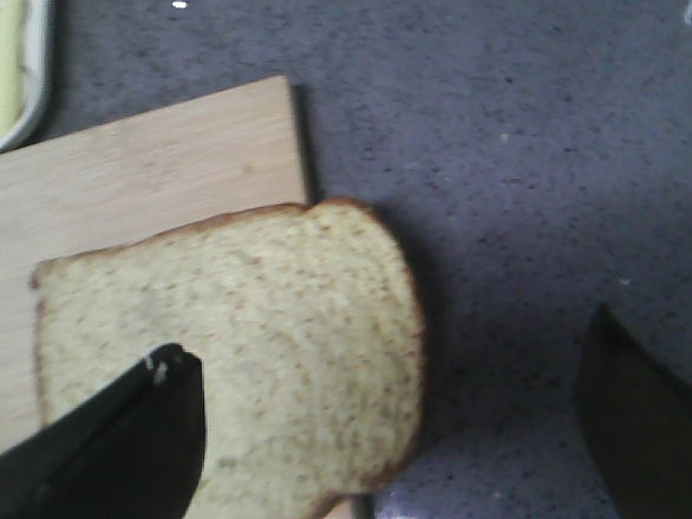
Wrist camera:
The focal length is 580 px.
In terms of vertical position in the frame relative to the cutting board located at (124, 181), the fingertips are further down.
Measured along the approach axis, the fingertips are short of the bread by 90 millimetres.
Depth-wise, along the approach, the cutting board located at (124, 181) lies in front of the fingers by 149 millimetres.
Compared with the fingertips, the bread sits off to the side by 34 millimetres to the left.
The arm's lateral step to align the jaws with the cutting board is 114 millimetres to the left.
